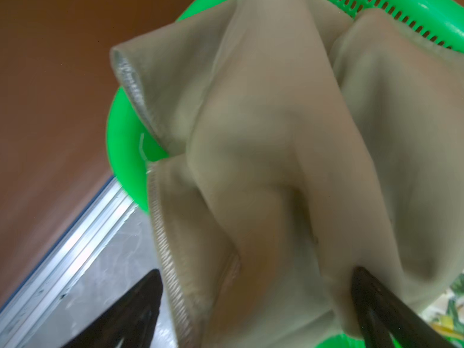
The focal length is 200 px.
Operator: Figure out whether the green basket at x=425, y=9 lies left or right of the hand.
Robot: right
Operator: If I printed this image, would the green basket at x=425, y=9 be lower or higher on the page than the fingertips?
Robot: higher
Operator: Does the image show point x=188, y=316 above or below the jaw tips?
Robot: below
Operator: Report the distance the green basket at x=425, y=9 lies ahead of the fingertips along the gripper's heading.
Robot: 142 mm
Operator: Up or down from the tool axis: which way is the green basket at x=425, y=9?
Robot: up
